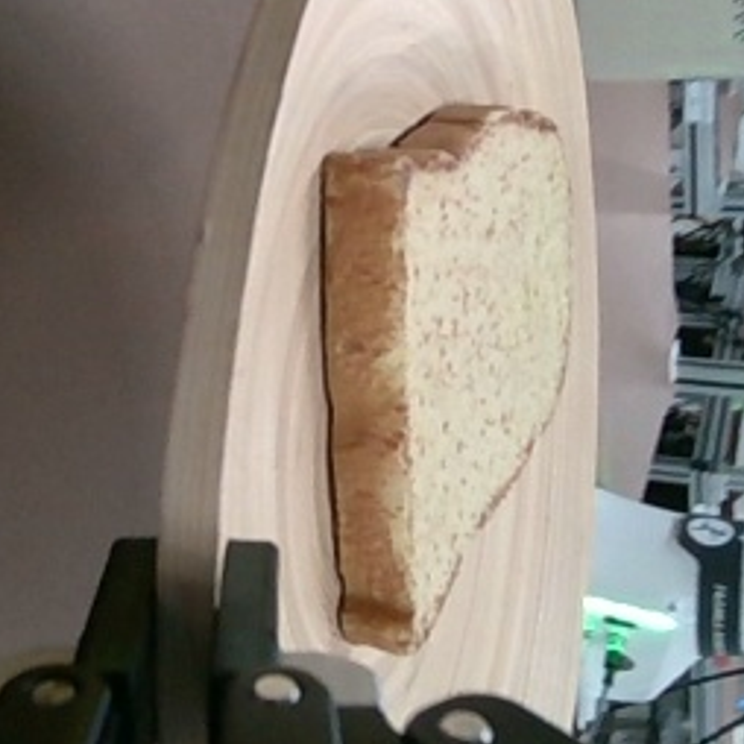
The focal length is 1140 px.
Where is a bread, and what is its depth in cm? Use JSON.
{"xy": [461, 326], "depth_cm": 24.6}
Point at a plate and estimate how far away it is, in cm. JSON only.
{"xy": [399, 1], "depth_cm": 24.6}
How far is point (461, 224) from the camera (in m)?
0.243
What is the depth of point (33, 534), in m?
0.335
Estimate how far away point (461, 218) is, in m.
0.243
